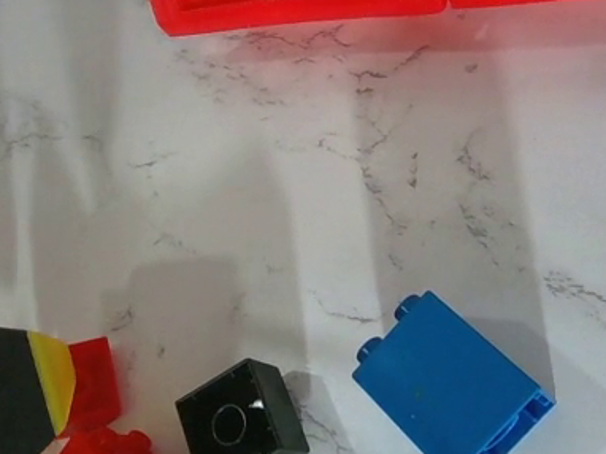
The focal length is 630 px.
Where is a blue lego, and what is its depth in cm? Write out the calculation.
Location: (456, 384)
Edge pixels: (403, 432), (490, 342)
Size in the image = √((490 - 403)² + (432 - 342)²) = 125 px
True size ≈ 3.2 cm
Depth = focal length × true size / size in the image = 630 × 3.2 / 125 = 16.1 cm
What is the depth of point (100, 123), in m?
0.302
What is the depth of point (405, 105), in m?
0.222
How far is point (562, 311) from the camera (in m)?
0.179
